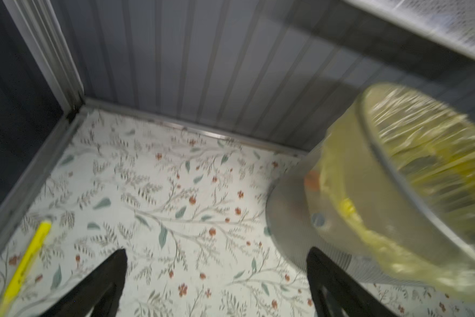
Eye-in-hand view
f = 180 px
<question>Operator question: is the yellow highlighter at pixel (26,259) to the gripper's left in this view? (yes/no)</question>
<answer>Yes</answer>
<question>how far from the bin at pixel (321,217) are the gripper tips right now
(Unit: cm) Tell me briefly.</question>
<answer>That's about 26.3 centimeters.</answer>
<question>Robot, how far forward along the gripper's axis is the yellow highlighter at pixel (26,259) from your fingertips? (Unit: cm) Tell me briefly.</question>
<answer>Approx. 11.4 centimeters.</answer>
<question>In the robot's wrist image, does the tool tip move up or down to aim at the yellow highlighter at pixel (26,259)? Tell me briefly.</question>
<answer>The gripper should go down.</answer>
